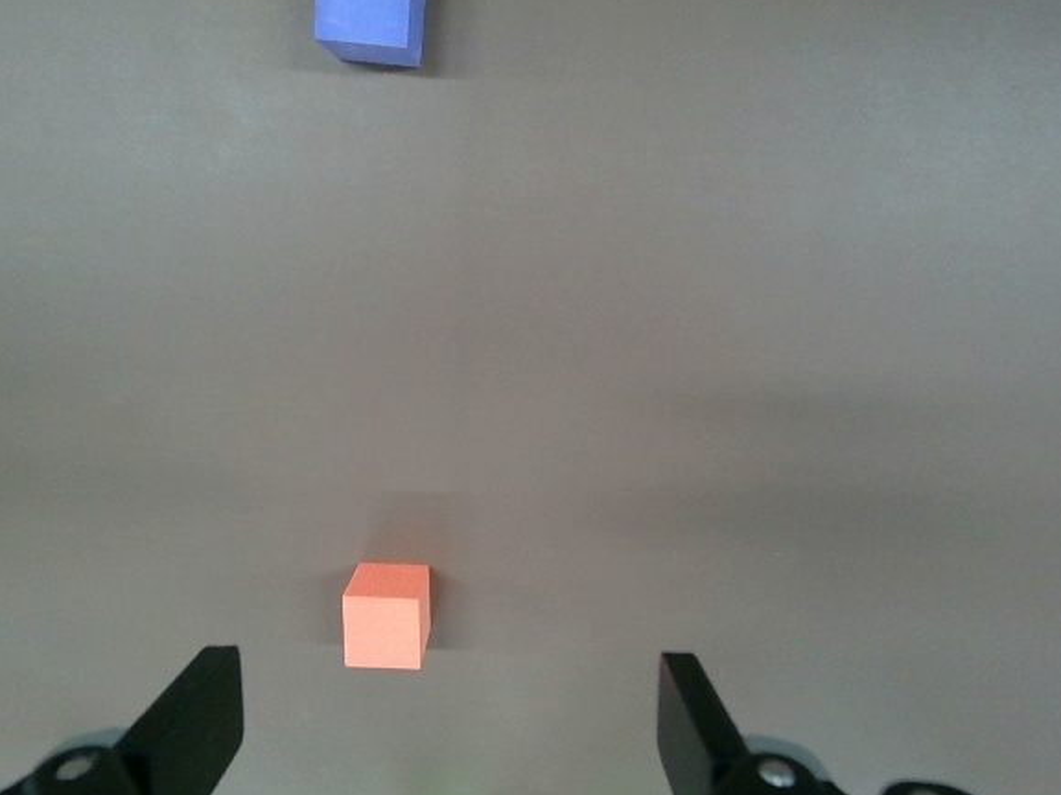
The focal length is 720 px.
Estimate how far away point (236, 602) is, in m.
0.620
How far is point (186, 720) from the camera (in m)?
0.124
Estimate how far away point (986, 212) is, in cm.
52.0
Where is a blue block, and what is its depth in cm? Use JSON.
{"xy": [371, 2], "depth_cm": 43.7}
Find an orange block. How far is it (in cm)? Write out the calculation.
Position in the image: (385, 597)
Opposite edges: (386, 564), (386, 667)
Size in pixels = 667 - 564 = 103 px
Actual size: about 8.2 cm
Depth = focal length * actual size / size in pixels = 720 * 8.2 / 103 = 57.3 cm
